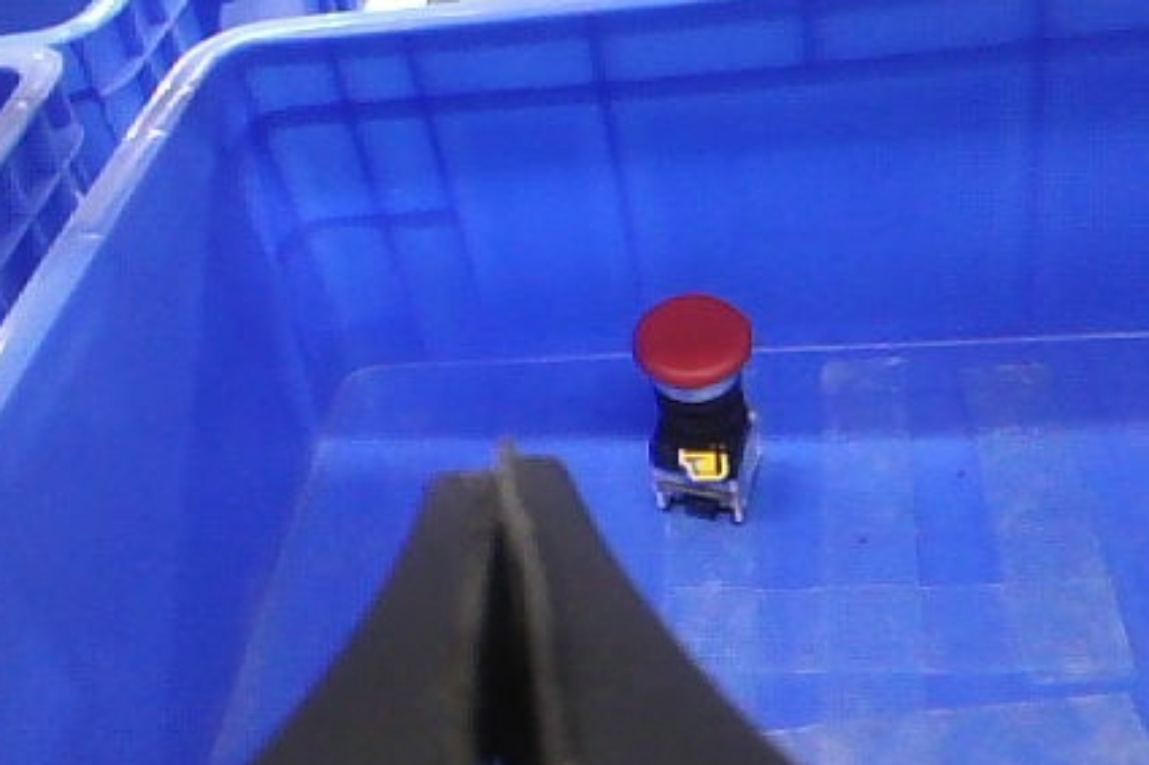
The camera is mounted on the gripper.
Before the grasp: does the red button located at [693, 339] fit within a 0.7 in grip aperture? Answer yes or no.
no
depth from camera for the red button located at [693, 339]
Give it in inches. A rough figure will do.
17
